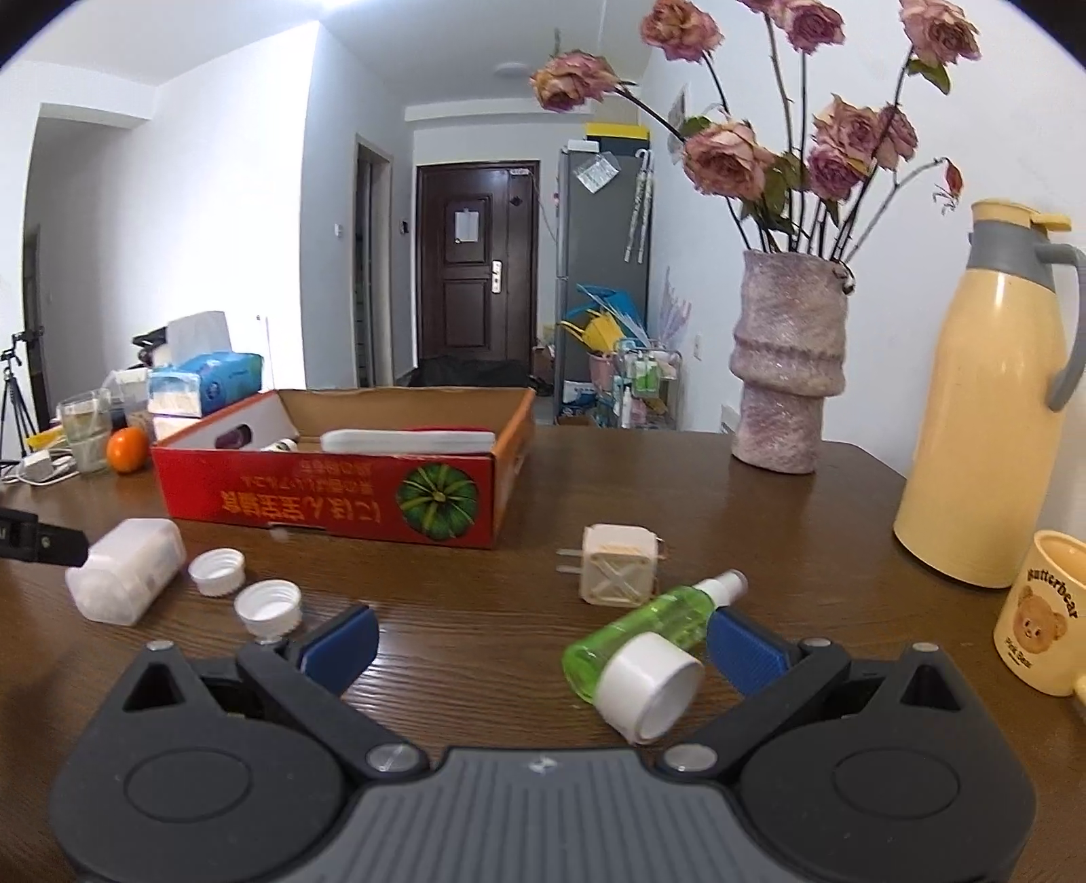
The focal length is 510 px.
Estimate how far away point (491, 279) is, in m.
4.402
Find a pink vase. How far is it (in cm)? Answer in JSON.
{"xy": [791, 381], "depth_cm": 46.9}
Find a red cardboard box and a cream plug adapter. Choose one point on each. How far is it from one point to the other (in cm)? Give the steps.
Red cardboard box: pixel (326, 500), depth ≈ 35.4 cm
Cream plug adapter: pixel (620, 564), depth ≈ 28.8 cm
Difference across the image ≈ 20.9 cm
Depth difference = 35.4 - 28.8 = 6.6 cm
Total distance = √(difference across the image² + depth difference²) = √(20.9² + 6.6²) = 21.9 cm
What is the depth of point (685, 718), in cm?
21.6
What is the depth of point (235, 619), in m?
0.266
